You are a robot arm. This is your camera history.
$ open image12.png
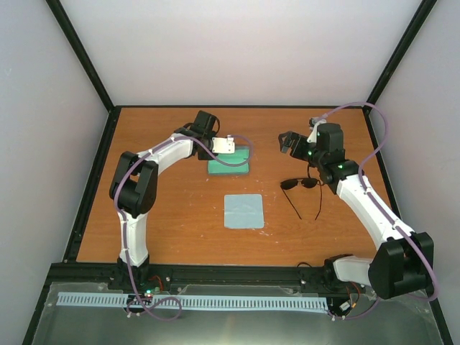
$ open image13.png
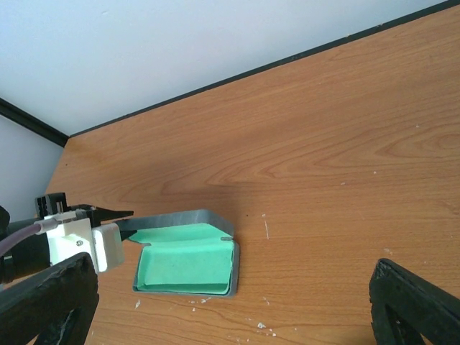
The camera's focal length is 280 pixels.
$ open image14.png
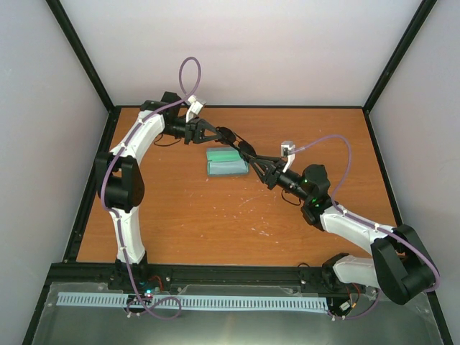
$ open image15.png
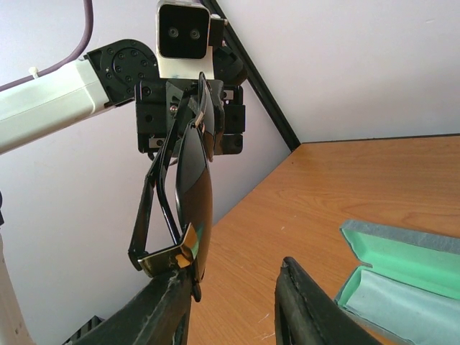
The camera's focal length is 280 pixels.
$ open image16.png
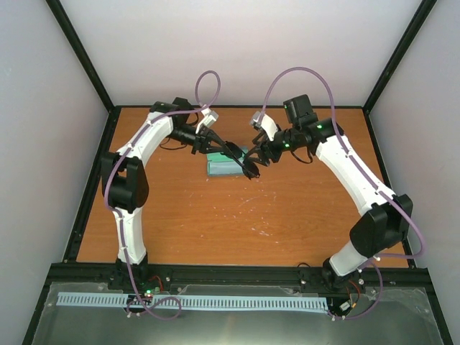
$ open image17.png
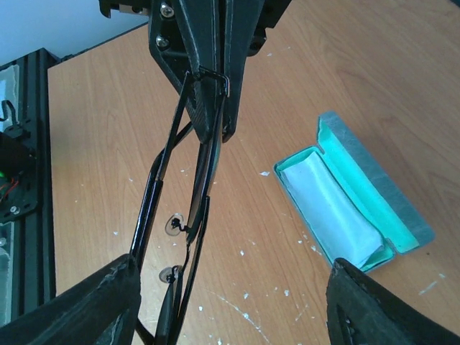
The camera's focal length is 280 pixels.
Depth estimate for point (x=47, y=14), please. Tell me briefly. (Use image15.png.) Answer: Depth: 60.4 cm.
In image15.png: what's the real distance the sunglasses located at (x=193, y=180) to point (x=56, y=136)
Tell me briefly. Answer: roughly 66.2 cm
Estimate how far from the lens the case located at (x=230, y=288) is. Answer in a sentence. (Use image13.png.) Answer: I'd estimate 32.3 cm.
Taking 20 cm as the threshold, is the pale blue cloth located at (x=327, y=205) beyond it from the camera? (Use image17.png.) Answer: yes
